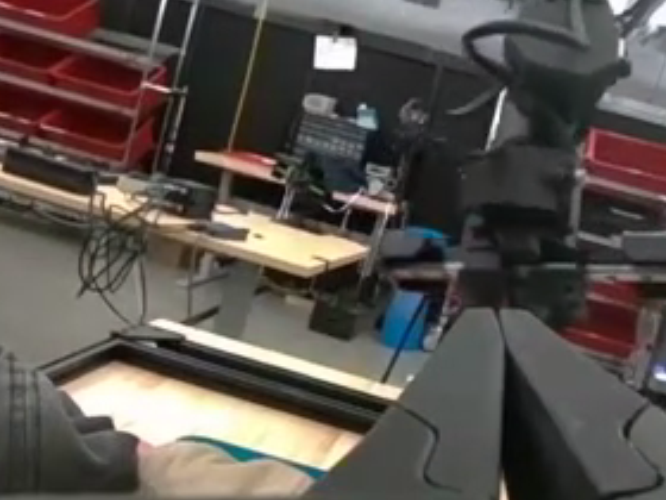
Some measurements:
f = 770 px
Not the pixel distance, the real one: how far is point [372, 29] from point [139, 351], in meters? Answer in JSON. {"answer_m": 4.71}
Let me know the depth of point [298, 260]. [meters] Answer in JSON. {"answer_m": 2.15}
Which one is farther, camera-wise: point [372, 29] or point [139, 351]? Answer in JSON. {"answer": "point [372, 29]"}
